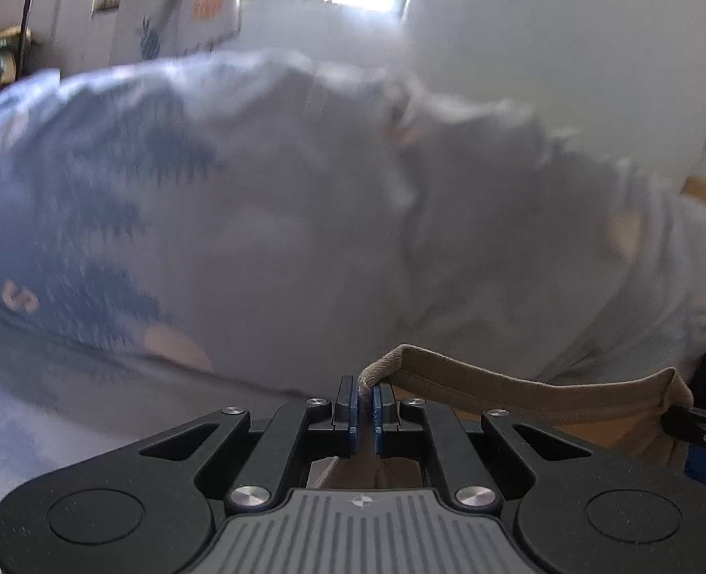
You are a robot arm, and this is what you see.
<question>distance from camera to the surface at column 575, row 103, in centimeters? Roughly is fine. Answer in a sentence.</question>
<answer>The distance from the camera to the surface at column 575, row 103 is 79 cm.</answer>
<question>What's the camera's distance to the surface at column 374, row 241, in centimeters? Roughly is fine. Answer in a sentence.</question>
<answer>The surface at column 374, row 241 is at a depth of 29 cm.</answer>
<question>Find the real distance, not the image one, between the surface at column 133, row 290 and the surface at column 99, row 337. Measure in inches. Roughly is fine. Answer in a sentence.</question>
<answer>distance from the surface at column 133, row 290 to the surface at column 99, row 337 is roughly 3 in</answer>
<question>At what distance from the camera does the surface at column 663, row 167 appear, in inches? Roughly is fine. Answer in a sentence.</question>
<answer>The surface at column 663, row 167 appears at a camera distance of 33 in.</answer>
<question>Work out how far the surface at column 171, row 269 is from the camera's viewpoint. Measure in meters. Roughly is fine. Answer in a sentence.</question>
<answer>The range from the camera to the surface at column 171, row 269 is 0.27 m.</answer>
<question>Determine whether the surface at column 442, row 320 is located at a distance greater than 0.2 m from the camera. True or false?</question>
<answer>true</answer>
